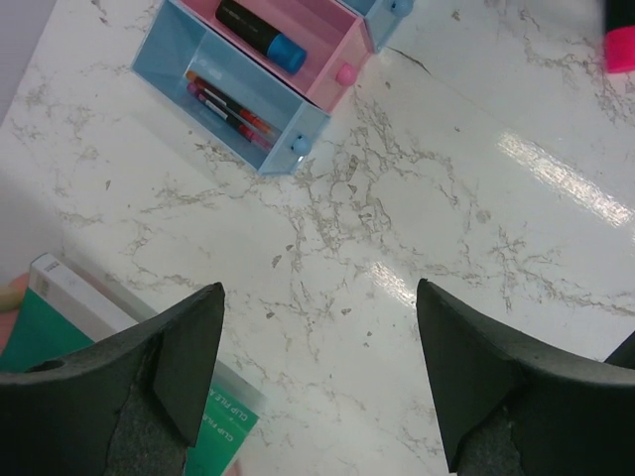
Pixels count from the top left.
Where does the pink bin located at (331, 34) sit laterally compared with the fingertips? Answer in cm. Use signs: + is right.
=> 1.1
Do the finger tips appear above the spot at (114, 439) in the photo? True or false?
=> true
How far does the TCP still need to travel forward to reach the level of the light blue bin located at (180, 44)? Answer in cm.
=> 31.8
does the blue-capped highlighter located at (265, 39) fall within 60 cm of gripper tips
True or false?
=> true
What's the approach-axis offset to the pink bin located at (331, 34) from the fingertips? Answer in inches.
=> 12.4
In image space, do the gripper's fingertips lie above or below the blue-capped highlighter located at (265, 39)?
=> below
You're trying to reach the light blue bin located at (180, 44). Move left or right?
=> left
